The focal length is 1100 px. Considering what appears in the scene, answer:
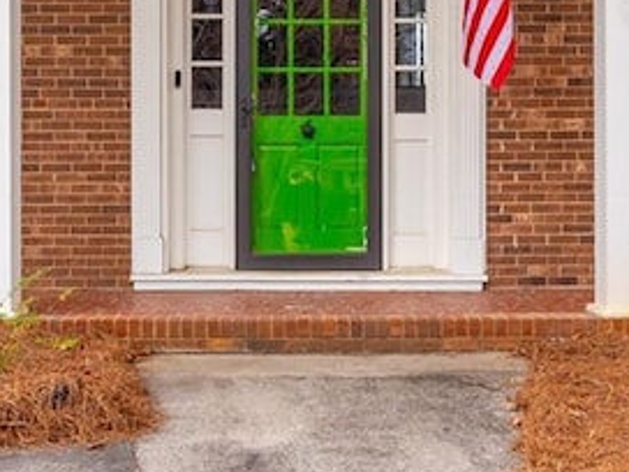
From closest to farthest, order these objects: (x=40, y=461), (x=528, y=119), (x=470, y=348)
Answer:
(x=40, y=461)
(x=470, y=348)
(x=528, y=119)

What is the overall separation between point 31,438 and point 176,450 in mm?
600

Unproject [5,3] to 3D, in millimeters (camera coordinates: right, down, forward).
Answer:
(-1677, -1262, 5883)

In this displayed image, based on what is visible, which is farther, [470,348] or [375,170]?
[375,170]

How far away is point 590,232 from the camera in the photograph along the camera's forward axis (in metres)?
7.30

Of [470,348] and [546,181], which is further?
[546,181]

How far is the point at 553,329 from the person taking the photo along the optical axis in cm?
613

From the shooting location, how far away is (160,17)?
7.15 meters

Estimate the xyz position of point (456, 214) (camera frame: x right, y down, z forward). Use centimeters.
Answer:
(94, -15, 727)

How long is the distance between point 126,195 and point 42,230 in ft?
1.94

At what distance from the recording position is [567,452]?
424cm

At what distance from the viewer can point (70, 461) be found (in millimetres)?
4295

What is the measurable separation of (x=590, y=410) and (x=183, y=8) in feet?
13.0

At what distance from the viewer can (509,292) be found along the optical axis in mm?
7191

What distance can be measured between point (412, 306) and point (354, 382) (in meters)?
1.17

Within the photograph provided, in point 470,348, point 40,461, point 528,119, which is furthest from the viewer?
point 528,119

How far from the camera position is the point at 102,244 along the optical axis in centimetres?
729

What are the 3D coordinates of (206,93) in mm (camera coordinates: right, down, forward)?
(-729, -965, 7385)

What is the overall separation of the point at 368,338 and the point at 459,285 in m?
1.31

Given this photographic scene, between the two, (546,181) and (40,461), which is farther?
(546,181)

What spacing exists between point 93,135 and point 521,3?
296cm

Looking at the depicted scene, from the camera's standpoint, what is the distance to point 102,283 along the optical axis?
7.29 m

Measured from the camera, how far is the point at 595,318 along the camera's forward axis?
242 inches
